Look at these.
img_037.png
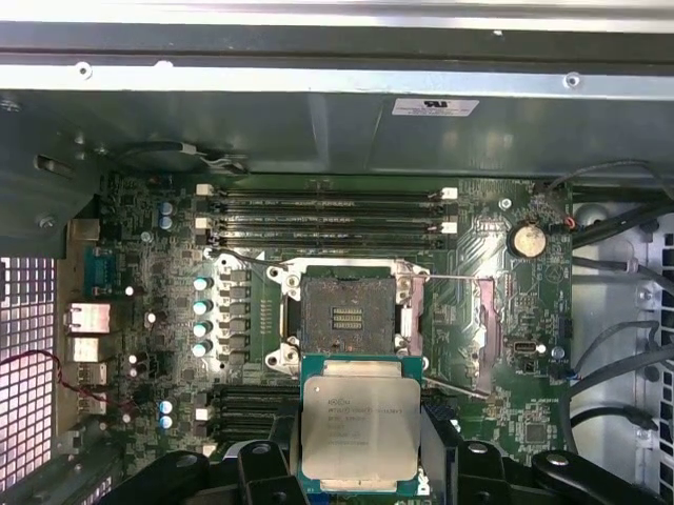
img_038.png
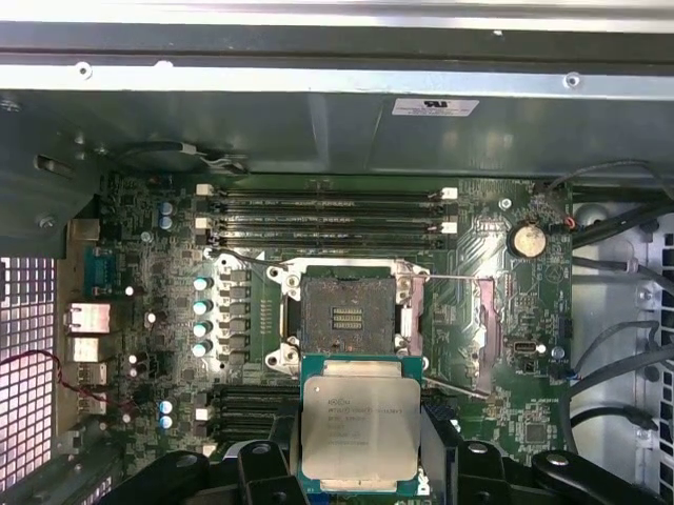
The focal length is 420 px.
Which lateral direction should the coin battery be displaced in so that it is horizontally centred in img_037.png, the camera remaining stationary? left
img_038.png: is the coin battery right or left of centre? right
